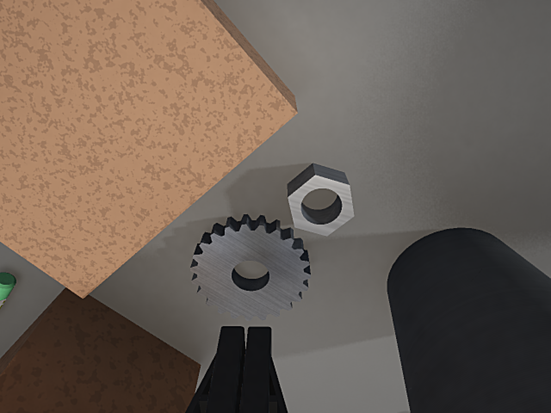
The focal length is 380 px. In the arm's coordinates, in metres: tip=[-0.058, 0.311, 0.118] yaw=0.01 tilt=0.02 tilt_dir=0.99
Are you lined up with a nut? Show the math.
Nut: pixel (328, 214)
Where the gripper would land: (253, 273)
Offset right in the image ≈ 0.026 m
Offset up in the image ≈ 0.029 m
Image right, in the arm's axes = (cos(yaw), sin(yaw)) = (cos(0.01), sin(0.01)) = (1.000, 0.010)
Image up, in the arm's axes = (-sin(yaw), cos(yaw)) = (-0.010, 1.000)
Move = offset right × image right + offset up × image up = 0.026 × (1.000, 0.010) + 0.029 × (-0.010, 1.000) = (0.026, 0.029) m
Target = tip + move = (-0.058, 0.311) + (0.026, 0.029) = (-0.032, 0.340) m
Distance to move = √(0.026² + 0.029²) = 0.039 m
Lined up (within 0.02 m)? 0.039 ≥ 0.02, so no
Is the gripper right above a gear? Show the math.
Gear: pixel (256, 247)
Where the gripper would land: (253, 273)
Offset right in the image ≈ 0.002 m
Offset up in the image ≈ 0.017 m
Image right, in the arm's axes = (cos(yaw), sin(yaw)) = (cos(0.01), sin(0.01)) = (1.000, 0.010)
Image up, in the arm's axes = (-sin(yaw), cos(yaw)) = (-0.010, 1.000)
Move = offset right × image right + offset up × image up = 0.002 × (1.000, 0.010) + 0.017 × (-0.010, 1.000) = (0.002, 0.017) m
Target = tip + move = (-0.058, 0.311) + (0.002, 0.017) = (-0.056, 0.328) m
Distance to move = √(0.002² + 0.017²) = 0.017 m
Lined up (within 0.02 m)? 0.017 < 0.02, so yes
